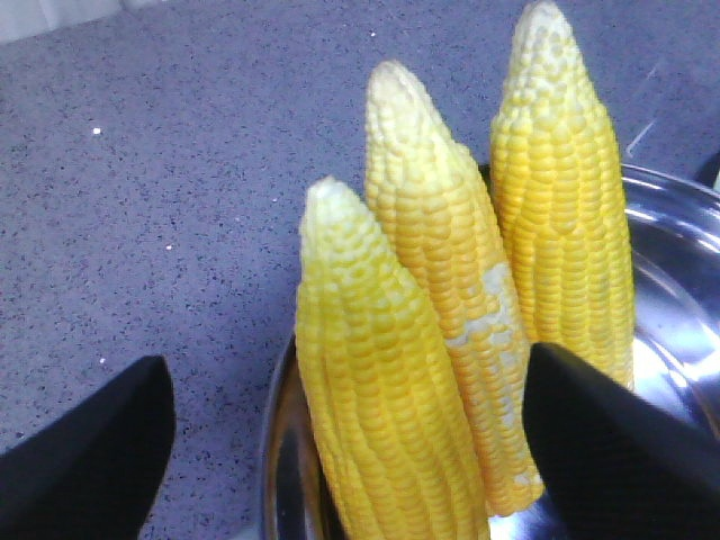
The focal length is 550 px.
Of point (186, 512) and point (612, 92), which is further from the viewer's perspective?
point (612, 92)

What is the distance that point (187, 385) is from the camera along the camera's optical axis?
31.0 centimetres

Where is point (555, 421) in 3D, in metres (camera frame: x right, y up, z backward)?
(0.039, -0.033, -0.107)

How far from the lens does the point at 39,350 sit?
1.024 feet

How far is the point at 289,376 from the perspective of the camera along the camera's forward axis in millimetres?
186

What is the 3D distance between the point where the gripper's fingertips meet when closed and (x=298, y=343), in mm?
41

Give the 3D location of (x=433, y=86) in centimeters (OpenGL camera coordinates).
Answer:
(6.5, 12.1, -42.4)

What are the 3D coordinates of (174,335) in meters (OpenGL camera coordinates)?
(-0.099, -0.051, -0.322)

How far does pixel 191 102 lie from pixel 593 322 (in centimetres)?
30.6

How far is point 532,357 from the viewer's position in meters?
0.117

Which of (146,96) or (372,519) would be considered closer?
(372,519)

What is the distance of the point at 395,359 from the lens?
151mm

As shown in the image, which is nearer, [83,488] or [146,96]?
[83,488]

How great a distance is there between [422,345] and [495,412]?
0.209 ft

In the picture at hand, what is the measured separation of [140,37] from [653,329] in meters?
0.389

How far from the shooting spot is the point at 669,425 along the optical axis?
85 millimetres

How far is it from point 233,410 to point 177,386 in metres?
0.034

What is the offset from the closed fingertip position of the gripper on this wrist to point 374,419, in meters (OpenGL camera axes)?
(0.007, -0.018, -0.036)

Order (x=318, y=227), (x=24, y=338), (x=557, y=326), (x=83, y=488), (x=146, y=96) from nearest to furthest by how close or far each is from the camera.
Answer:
(x=83, y=488), (x=318, y=227), (x=557, y=326), (x=24, y=338), (x=146, y=96)

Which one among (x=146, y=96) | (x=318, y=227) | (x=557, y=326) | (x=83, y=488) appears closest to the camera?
(x=83, y=488)

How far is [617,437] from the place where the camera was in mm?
86

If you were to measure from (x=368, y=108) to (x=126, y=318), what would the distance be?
221mm

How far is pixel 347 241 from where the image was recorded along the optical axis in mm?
143

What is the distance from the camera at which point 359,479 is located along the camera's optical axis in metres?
0.167

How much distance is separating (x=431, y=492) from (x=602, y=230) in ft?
0.335

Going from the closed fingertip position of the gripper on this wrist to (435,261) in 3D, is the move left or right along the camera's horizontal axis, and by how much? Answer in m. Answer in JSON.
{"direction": "right", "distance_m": 0.027}

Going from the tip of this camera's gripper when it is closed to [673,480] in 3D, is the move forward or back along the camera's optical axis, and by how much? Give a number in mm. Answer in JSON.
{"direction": "back", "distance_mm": 49}
